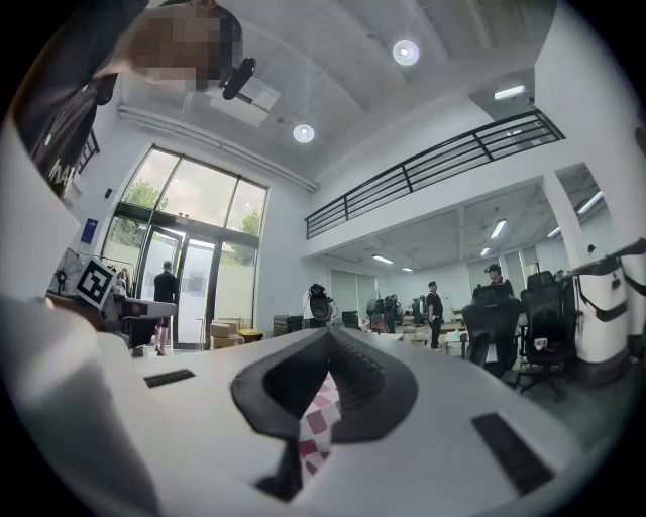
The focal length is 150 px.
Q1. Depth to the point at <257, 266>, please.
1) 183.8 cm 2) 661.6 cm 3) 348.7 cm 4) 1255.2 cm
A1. 3

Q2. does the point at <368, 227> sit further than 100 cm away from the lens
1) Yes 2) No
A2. 1

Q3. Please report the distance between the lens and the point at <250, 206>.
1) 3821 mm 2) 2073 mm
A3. 1

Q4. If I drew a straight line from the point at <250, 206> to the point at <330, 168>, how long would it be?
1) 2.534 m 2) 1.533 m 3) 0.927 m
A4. 1

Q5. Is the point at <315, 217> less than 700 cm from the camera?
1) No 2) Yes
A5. 2

